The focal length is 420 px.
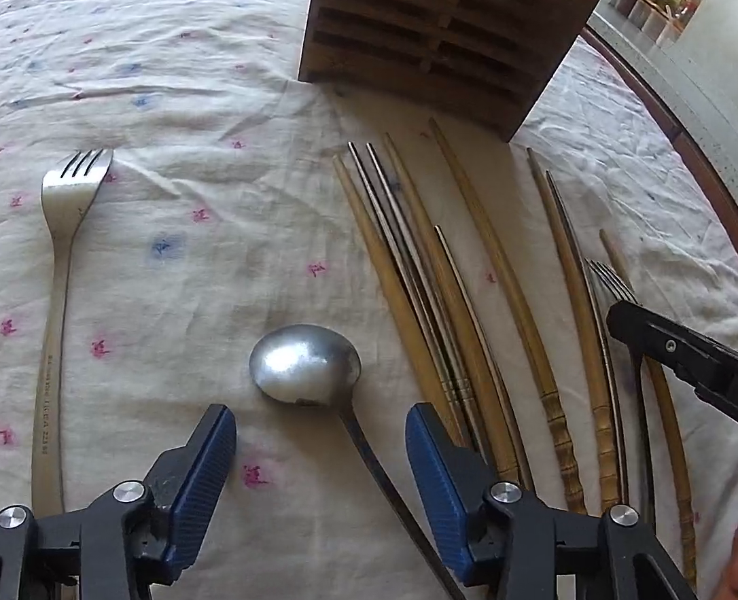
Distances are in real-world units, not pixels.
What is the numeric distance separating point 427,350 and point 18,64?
30.8 cm

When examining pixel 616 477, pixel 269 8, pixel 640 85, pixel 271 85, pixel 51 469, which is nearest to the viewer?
pixel 51 469

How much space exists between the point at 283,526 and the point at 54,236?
0.130 meters

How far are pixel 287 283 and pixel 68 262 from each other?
84 mm

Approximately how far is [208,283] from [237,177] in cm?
5.4

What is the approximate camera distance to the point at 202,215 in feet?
0.504

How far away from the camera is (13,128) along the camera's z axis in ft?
0.481

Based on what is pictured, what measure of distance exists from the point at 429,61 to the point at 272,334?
0.176 m

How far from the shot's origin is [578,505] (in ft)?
0.451

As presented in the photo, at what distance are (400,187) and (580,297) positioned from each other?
10.5cm

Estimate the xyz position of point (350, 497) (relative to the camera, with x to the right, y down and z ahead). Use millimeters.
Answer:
(-5, 61, 120)

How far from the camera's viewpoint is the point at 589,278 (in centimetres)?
20.5

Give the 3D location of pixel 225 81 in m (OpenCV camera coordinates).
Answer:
(-0.076, -0.123, 0.201)

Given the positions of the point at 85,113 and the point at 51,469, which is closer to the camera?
the point at 51,469

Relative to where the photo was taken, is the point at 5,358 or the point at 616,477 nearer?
the point at 5,358

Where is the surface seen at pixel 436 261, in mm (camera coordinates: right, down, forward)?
(28, -16, 174)

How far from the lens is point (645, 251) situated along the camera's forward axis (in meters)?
0.241

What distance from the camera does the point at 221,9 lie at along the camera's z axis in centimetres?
24.7

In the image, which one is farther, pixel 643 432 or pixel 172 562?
pixel 643 432

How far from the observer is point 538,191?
231 mm

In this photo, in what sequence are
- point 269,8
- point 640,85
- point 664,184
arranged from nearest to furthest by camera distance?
point 269,8 < point 664,184 < point 640,85

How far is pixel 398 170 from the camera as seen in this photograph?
19.7cm

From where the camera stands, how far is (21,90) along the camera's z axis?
0.161 m
